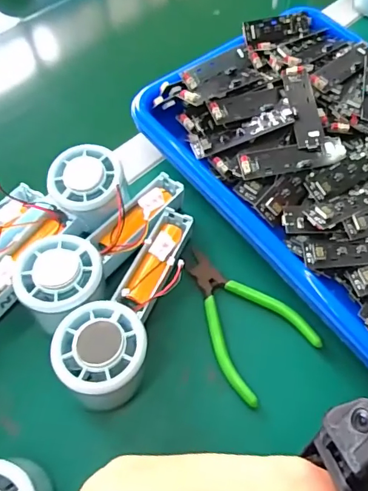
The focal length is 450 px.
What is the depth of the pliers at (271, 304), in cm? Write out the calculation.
Edges: (190, 250), (254, 408)
Physical size parallel to the image plane ≈ 13.4 cm
Size in pixels = √((254 − 190)² + (408 − 250)²) = 170 px
Distance from the camera = focal length × physical size / size in pixels = 450 × 13.4 / 170 = 35.5 cm
